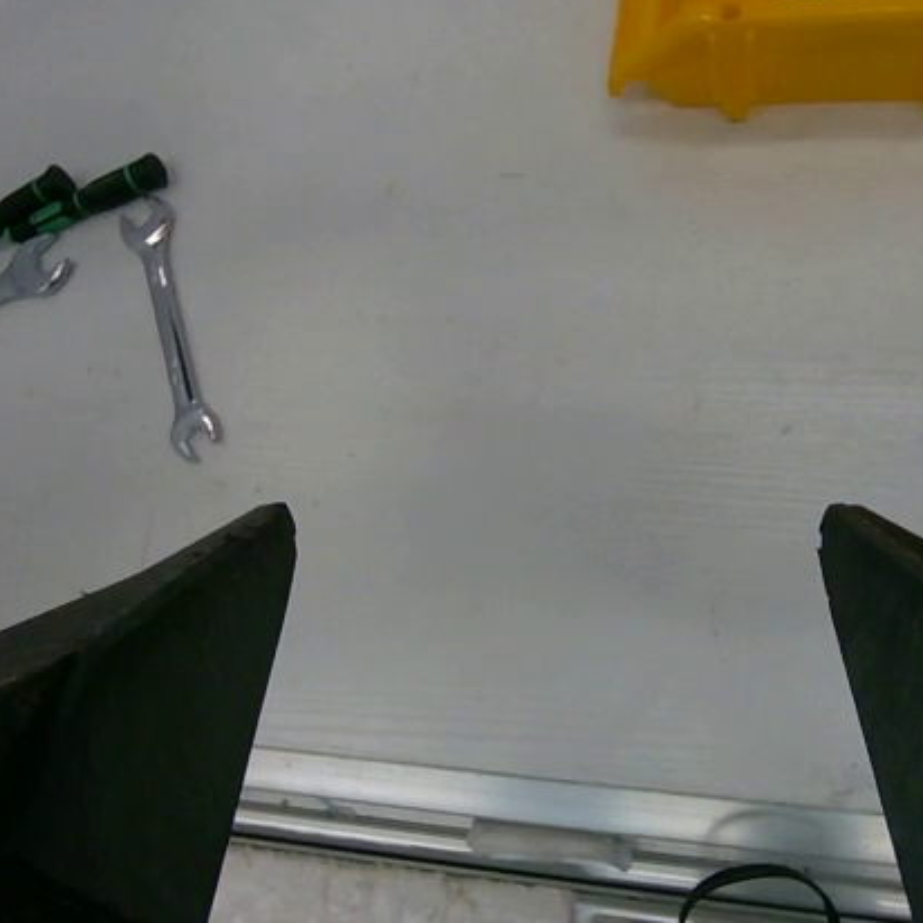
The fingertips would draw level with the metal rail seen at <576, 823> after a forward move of 2.4 cm.
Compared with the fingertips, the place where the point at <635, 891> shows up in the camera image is lower.
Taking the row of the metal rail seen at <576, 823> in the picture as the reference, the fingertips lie above it.
